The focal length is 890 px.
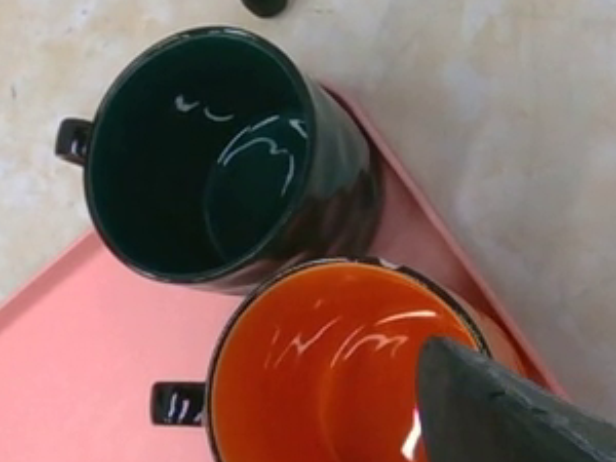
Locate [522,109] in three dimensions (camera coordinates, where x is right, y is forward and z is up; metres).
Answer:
(0.079, 0.349, 0.045)

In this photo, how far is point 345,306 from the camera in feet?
1.014

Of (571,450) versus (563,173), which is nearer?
(571,450)

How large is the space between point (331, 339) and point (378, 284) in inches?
1.88

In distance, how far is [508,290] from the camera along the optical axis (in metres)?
0.339

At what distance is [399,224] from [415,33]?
0.260 ft

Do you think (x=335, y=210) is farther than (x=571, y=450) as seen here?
Yes

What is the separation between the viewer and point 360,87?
375 mm

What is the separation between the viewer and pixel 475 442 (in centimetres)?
12.6

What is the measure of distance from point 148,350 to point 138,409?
27 millimetres

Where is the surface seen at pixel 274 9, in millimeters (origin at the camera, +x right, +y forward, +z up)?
(-16, 391, 97)

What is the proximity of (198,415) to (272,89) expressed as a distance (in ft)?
0.407

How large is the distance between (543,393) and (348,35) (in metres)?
0.280

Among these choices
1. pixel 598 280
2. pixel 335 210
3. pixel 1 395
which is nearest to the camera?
pixel 335 210

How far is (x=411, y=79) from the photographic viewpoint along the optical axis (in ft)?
1.206

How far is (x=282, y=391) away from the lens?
0.312 metres

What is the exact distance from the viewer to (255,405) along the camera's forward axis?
29.7cm

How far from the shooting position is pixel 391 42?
0.374 meters

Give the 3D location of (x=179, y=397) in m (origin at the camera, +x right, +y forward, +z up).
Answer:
(-0.045, 0.303, -0.057)

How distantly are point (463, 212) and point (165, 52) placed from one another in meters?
0.128

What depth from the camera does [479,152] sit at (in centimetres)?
35.2

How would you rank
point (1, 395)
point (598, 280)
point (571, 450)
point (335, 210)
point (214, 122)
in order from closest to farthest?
point (571, 450)
point (335, 210)
point (598, 280)
point (214, 122)
point (1, 395)
